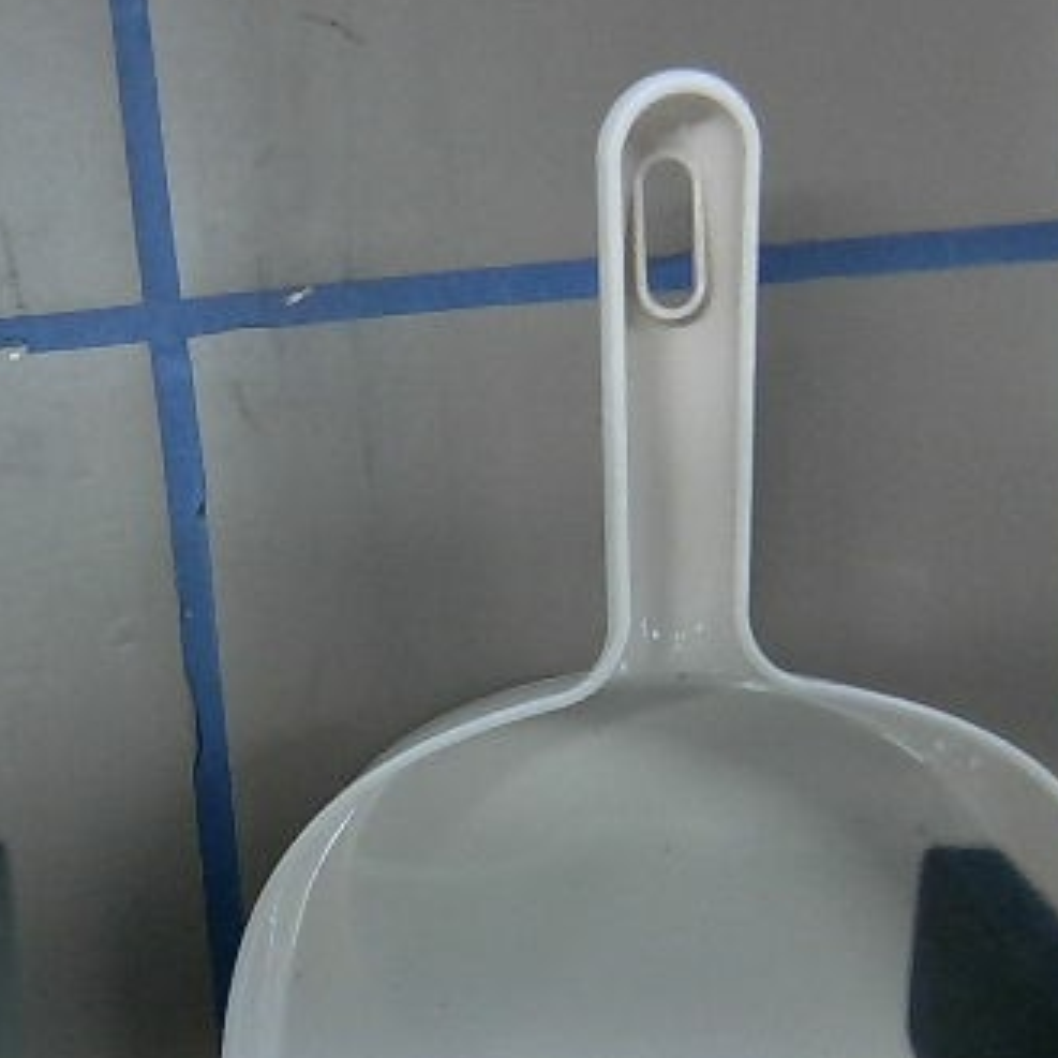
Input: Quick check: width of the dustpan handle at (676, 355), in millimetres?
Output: 37 millimetres.
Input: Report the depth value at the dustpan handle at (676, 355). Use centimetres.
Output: 38 centimetres.
